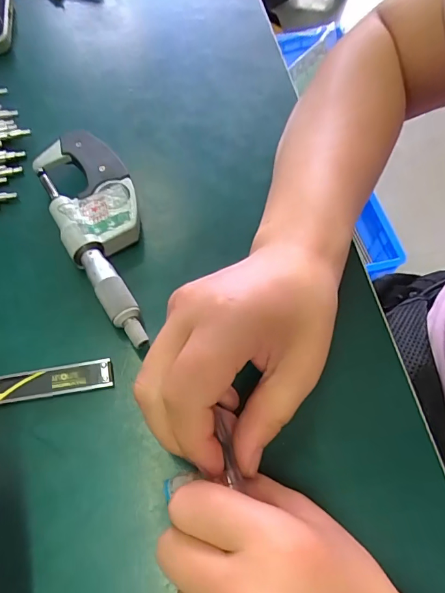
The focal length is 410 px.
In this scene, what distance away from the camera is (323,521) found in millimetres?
165

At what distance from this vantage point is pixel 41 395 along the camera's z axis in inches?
8.60

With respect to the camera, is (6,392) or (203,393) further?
(6,392)

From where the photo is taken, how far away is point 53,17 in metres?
0.368

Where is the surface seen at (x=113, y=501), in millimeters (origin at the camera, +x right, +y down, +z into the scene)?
(-58, 109, 200)

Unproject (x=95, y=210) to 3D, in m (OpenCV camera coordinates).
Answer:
(-0.082, -0.052, 0.262)

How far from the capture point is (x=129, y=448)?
0.214 metres

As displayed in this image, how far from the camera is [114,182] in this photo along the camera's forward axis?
0.272 meters

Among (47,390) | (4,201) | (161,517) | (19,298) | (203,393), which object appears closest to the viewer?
(203,393)

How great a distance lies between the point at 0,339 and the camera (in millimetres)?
235

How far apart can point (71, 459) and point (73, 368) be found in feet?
0.166

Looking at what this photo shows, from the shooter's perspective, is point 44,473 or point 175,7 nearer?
point 44,473

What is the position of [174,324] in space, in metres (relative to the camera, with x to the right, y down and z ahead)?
(-0.021, 0.013, 0.173)

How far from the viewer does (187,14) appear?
1.283ft

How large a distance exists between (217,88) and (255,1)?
0.370ft

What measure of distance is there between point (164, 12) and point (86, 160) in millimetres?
193

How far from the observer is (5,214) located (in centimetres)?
28.0

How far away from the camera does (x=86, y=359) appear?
0.230 metres

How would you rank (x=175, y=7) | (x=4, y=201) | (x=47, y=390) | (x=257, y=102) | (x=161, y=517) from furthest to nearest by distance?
1. (x=175, y=7)
2. (x=257, y=102)
3. (x=4, y=201)
4. (x=47, y=390)
5. (x=161, y=517)

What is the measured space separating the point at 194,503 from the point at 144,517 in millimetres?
73

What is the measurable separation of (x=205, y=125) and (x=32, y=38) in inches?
6.69

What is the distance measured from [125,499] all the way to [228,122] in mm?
269
